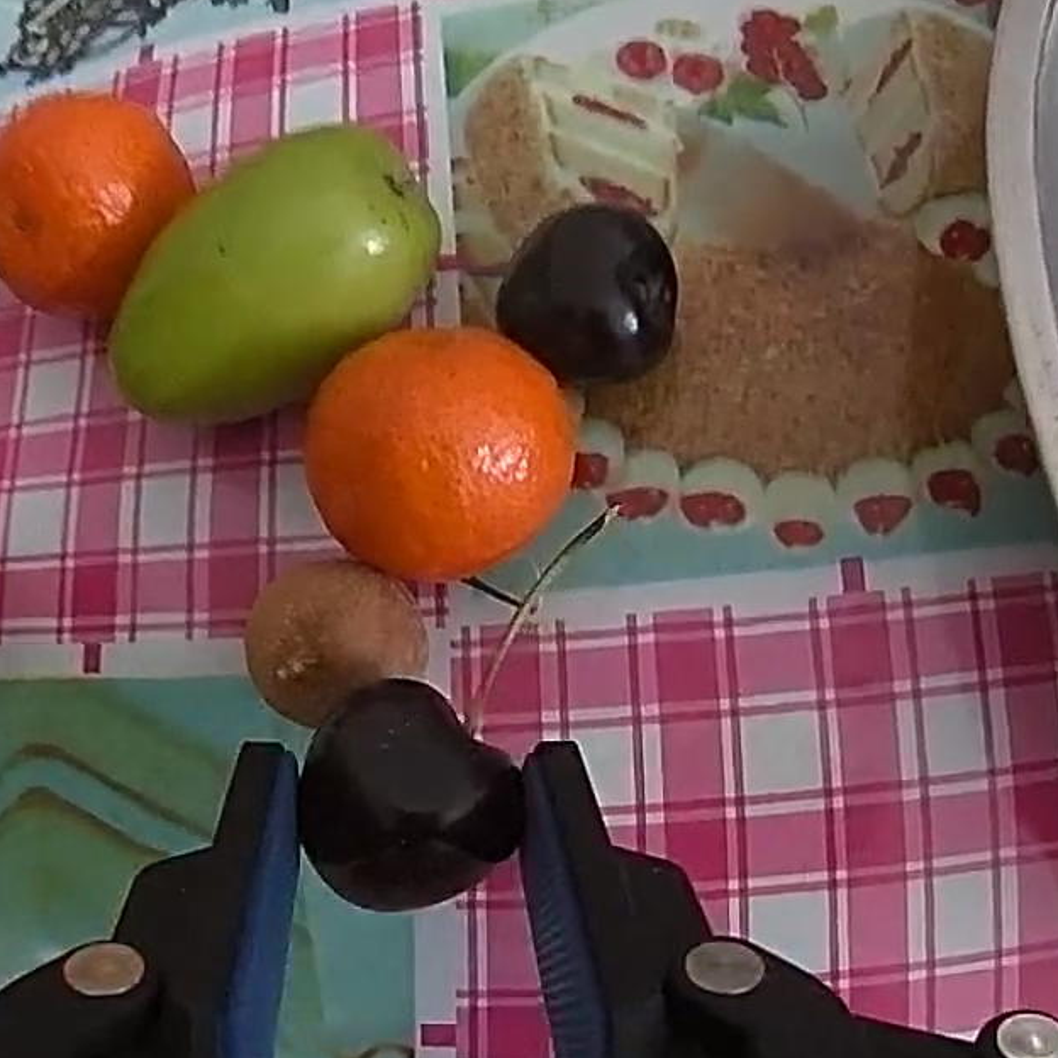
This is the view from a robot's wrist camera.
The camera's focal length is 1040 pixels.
<question>With a dark bar growing down from the image's top, would the green mango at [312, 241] stay uncovered longer than the small orange at [434, 433]?
(A) no
(B) yes</question>
<answer>A</answer>
<question>Suppose the image is rotated 180 degrees. Which of the green mango or the small orange at [434, 433] would end up nearer the bottom edge?
(A) the green mango
(B) the small orange</question>
<answer>A</answer>
